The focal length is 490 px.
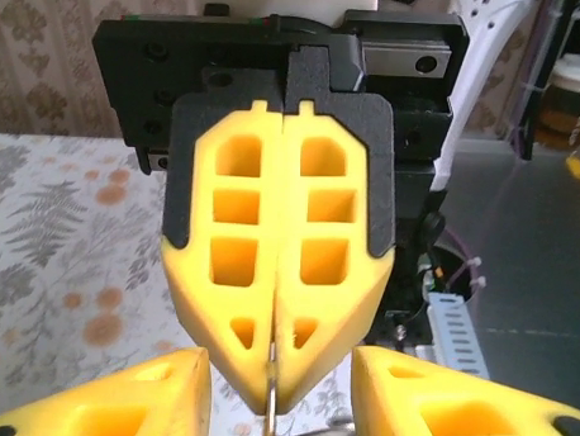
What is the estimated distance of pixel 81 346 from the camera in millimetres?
491

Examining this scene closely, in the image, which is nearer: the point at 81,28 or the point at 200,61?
the point at 200,61

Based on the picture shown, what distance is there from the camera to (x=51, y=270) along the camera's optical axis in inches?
22.01

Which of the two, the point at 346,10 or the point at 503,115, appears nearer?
the point at 346,10

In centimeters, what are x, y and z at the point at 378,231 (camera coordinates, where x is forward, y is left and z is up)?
(10.8, -1.9, -0.3)

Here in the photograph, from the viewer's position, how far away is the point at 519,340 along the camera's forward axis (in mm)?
531

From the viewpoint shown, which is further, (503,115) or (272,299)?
(503,115)

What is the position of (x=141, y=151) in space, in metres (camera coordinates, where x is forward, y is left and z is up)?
(0.157, 0.048, 0.022)

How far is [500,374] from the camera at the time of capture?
19.72 inches

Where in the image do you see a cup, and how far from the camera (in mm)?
(576,86), 727 mm

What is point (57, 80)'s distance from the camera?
0.759 meters

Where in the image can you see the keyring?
[271,422]

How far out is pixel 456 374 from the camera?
7.9cm

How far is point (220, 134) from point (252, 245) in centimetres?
2.7

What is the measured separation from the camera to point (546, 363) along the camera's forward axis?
0.513 metres

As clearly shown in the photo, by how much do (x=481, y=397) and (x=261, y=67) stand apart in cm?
9.3

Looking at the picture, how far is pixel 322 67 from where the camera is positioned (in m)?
0.122

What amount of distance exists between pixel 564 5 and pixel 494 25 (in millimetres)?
335
